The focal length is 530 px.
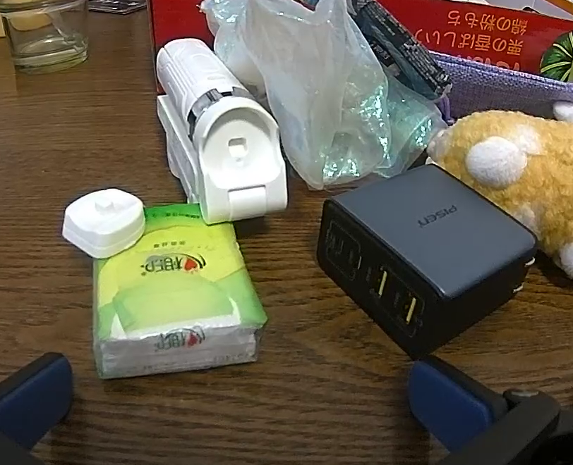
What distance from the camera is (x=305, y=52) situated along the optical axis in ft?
0.551

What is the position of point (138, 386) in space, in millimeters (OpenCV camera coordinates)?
(-44, 46, 149)

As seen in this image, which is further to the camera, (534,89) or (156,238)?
(534,89)

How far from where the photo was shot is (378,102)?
211 mm

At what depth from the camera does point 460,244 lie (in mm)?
162

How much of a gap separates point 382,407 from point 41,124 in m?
0.244

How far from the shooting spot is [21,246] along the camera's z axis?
19.5cm

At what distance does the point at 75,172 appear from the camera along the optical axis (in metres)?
0.239

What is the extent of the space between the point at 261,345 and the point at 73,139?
0.170 m

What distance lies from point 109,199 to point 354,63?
3.94 inches

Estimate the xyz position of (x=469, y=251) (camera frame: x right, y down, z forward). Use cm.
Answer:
(5.8, 0.6, 15.9)

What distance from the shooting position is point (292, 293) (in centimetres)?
18.4

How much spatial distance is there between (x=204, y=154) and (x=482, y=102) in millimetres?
151

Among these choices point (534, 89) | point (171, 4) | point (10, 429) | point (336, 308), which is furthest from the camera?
point (171, 4)

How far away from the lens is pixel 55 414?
123 mm

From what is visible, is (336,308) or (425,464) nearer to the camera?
(425,464)

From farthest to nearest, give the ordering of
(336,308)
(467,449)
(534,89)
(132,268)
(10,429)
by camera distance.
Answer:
(534,89) > (336,308) > (132,268) > (10,429) > (467,449)

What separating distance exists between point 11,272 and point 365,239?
131 millimetres

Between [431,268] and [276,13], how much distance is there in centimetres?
9.6

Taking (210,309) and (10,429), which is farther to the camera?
(210,309)

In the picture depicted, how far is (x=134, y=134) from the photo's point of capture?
0.889 feet

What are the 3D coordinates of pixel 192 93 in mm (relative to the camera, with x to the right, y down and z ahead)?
(-37, -56, 203)

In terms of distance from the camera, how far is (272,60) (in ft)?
0.571
